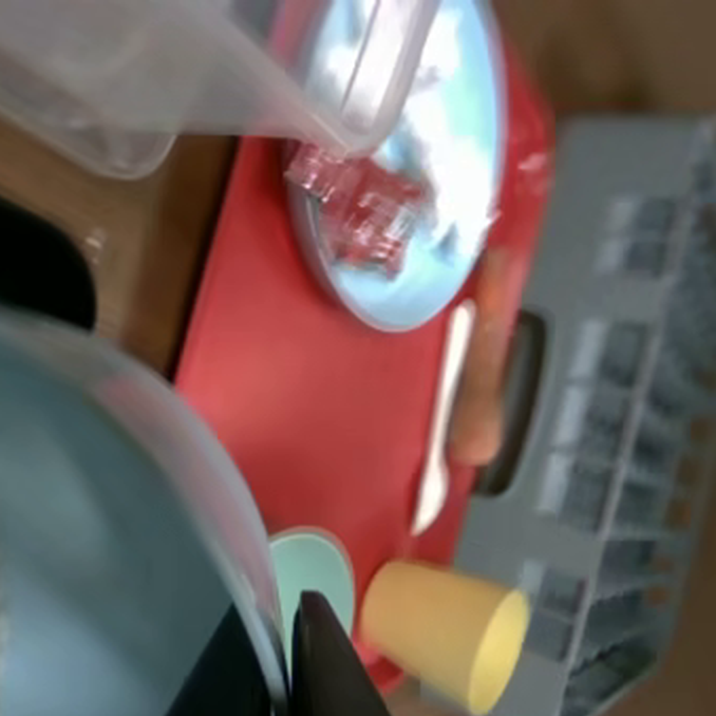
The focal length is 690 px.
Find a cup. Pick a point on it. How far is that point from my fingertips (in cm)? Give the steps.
Where the fingertips would meet: at (279, 625), depth ≈ 9.5 cm
Cup: at (442, 619), depth ≈ 39.0 cm
Forward = object depth - fingertip depth = 39.0 - 9.5 = 29.5 cm
Right of the fingertips ≈ 9.0 cm
Down from the fingertips ≈ 10.1 cm
Total distance = sqrt(forward^2 + right^2 + down^2) = sqrt(29.5^2 + 9.0^2 + 10.1^2) = 32.5 cm
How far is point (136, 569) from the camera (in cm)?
11.3
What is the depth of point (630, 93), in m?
0.62
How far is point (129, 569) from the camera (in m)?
0.11
